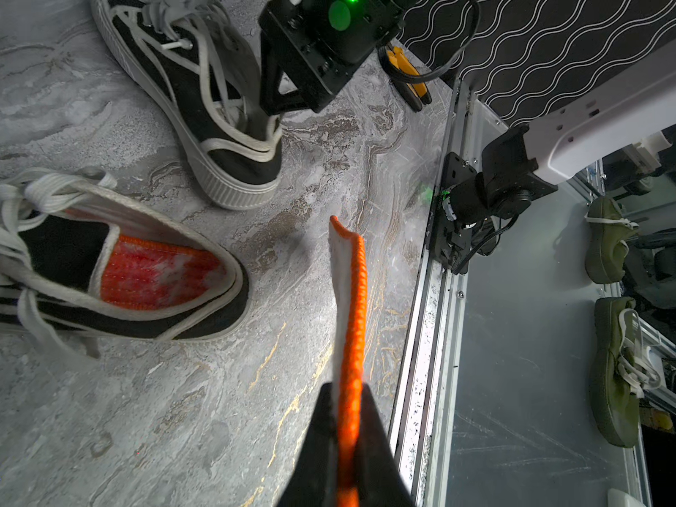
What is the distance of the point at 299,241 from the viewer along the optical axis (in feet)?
1.05

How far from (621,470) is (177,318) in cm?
72.6

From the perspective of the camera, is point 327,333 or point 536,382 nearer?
point 327,333

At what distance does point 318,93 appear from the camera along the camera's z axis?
0.21 metres

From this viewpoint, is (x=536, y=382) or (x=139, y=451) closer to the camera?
(x=139, y=451)

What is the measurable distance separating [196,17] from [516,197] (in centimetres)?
40.4

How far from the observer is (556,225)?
1.943 ft

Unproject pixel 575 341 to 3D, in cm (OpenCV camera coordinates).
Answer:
(44.3, 15.2, 51.8)

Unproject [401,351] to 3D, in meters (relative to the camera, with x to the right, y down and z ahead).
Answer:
(0.078, 0.111, 0.349)

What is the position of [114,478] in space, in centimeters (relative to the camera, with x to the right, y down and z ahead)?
(-15.9, 15.0, 21.6)

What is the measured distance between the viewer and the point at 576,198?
672 millimetres

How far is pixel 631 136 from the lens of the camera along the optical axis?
10.20 inches

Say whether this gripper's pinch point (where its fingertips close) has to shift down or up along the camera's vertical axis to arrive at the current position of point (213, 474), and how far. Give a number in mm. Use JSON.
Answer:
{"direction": "down", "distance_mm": 121}

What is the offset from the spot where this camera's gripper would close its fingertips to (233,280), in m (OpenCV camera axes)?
(-0.078, -0.028, 0.108)

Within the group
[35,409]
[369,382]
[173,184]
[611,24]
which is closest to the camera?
[35,409]

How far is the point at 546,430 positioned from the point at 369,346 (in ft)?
1.07

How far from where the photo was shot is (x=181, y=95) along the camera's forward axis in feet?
0.86

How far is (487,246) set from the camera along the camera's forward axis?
43.2 cm

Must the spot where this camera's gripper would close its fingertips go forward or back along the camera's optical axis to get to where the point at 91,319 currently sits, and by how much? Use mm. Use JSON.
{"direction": "forward", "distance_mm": 83}

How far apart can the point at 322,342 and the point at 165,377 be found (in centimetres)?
14.0

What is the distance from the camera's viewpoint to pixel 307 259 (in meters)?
0.32

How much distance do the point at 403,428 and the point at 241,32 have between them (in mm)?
487

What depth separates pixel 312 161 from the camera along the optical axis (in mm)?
354

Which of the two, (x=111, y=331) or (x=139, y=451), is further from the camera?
(x=139, y=451)

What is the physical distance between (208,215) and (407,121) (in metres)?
0.34

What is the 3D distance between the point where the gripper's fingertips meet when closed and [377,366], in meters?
0.25

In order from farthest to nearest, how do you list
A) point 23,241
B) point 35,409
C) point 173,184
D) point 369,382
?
point 369,382
point 173,184
point 35,409
point 23,241
